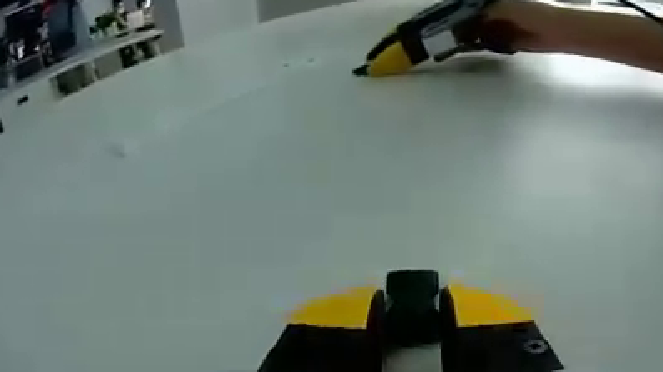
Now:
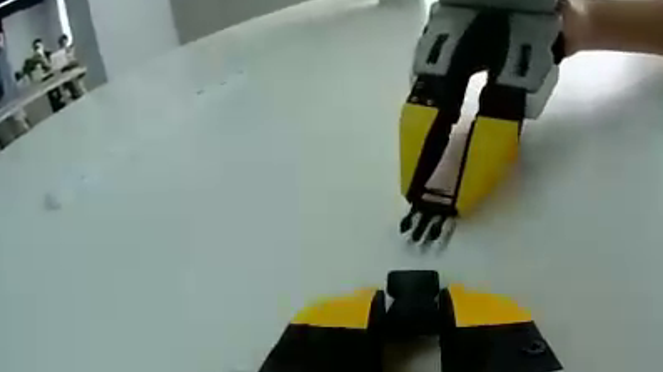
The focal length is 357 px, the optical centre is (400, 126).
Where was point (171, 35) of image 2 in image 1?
[252, 11]
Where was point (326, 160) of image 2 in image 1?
[416, 149]
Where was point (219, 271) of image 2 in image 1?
[295, 242]
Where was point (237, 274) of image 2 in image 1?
[314, 248]
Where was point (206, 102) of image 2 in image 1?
[292, 77]
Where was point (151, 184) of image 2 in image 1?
[228, 147]
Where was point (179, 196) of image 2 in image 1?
[258, 162]
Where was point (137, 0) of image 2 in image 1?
out of view
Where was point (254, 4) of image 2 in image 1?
out of view
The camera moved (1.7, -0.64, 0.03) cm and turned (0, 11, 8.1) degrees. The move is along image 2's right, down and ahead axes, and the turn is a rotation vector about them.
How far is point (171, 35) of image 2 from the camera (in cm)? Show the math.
Match in image 1: (252, 11)
Lens distortion: too large to triangulate
Depth by eye ≈ 242.7 cm
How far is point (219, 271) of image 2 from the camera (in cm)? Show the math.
Match in image 1: (295, 242)
Lens distortion: too large to triangulate
Depth by eye ≈ 15.2 cm
